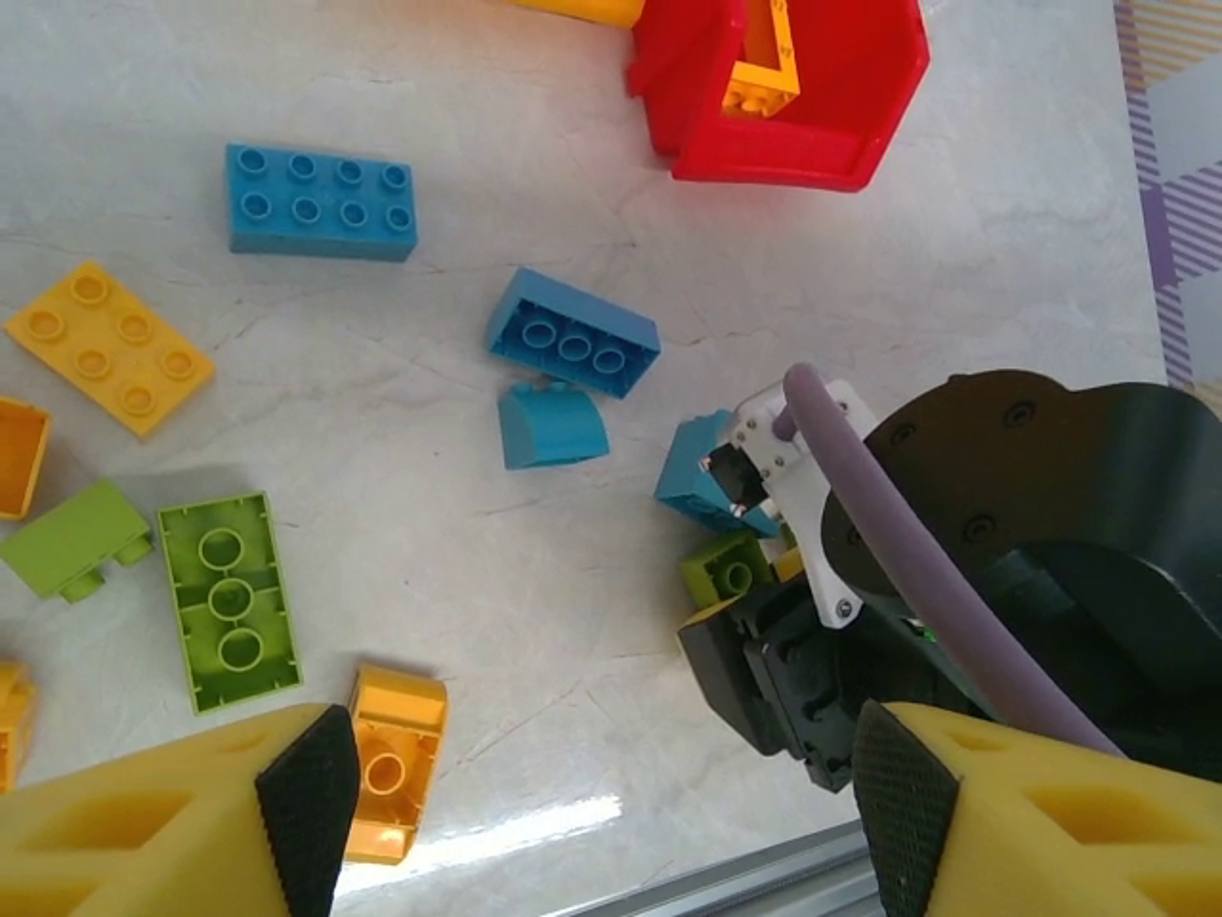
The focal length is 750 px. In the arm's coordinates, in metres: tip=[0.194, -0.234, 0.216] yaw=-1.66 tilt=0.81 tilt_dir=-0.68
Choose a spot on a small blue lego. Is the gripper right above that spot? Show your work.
Small blue lego: at (548, 425)
Going straight down, the gripper lands at: (314, 655)
Error right in the image: about 0.074 m
Error up in the image: about 0.085 m
Image right, in the arm's axes = (cos(yaw), sin(yaw)) = (cos(-1.66), sin(-1.66)) = (-0.089, -0.996)
Image up, in the arm's axes = (-sin(yaw), cos(yaw)) = (0.996, -0.089)
Move = error right * image right + error up * image up = 0.074 * (-0.089, -0.996) + 0.085 * (0.996, -0.089) = (0.078, -0.081) m
Target = tip + move = (0.194, -0.234) + (0.078, -0.081) = (0.272, -0.315) m
Length of the move = sqrt(0.078^2 + (-0.081)^2) = 0.112 m
Lined up (within 0.02 m)? 0.112 >= 0.02, so no
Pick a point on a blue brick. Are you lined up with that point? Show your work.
Blue brick: at (298, 201)
Going straight down, the gripper lands at: (314, 655)
Error right in the image: about -0.020 m
Error up in the image: about 0.153 m
Image right, in the arm's axes = (cos(yaw), sin(yaw)) = (cos(-1.66), sin(-1.66)) = (-0.089, -0.996)
Image up, in the arm's axes = (-sin(yaw), cos(yaw)) = (0.996, -0.089)
Move = error right * image right + error up * image up = -0.020 * (-0.089, -0.996) + 0.153 * (0.996, -0.089) = (0.154, 0.006) m
Target = tip + move = (0.194, -0.234) + (0.154, 0.006) = (0.348, -0.228) m
Length of the move = sqrt(0.154^2 + 0.006^2) = 0.154 m
Lined up (within 0.02 m)? 0.154 >= 0.02, so no
